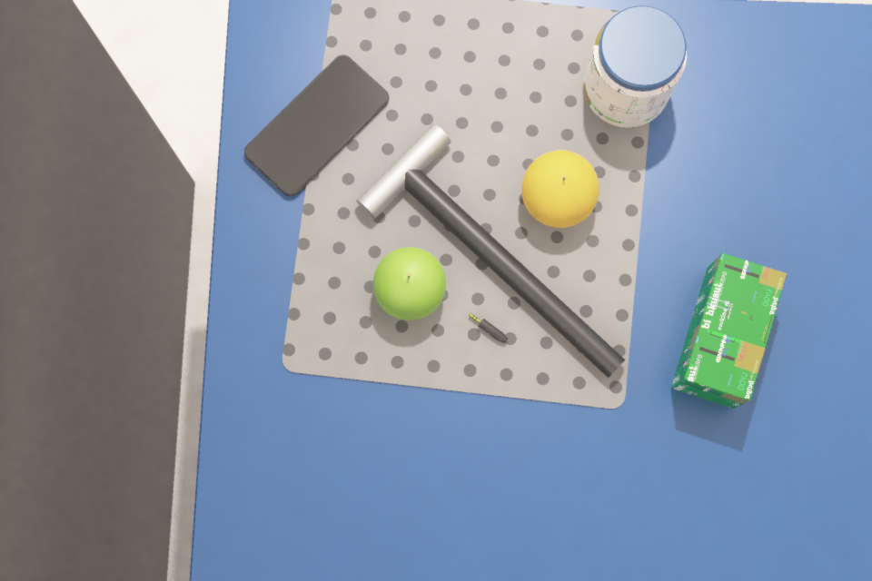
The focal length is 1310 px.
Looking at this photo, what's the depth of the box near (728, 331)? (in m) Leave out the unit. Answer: 1.23
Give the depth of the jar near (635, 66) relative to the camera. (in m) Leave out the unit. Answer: 1.23
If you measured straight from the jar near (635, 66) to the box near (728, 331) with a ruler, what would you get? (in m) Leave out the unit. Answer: 0.26
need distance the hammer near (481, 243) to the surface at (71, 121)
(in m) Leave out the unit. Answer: 0.51
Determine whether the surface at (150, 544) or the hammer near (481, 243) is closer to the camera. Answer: hammer near (481, 243)
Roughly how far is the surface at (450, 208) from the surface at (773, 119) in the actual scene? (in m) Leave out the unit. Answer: 0.35
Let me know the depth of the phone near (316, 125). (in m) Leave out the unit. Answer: 1.33
